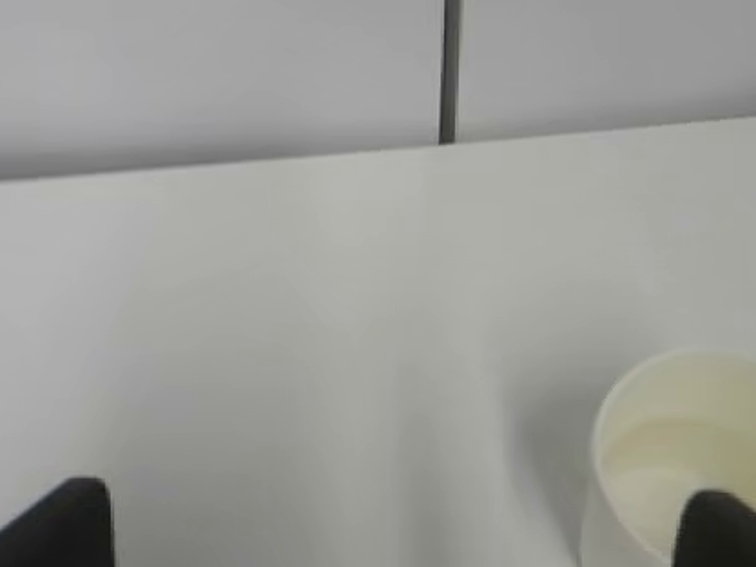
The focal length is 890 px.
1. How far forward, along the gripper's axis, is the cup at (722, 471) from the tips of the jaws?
16.0 cm
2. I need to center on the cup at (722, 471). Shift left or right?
right
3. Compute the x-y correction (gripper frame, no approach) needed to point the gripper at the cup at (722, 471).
11.0 cm right and 9.3 cm down
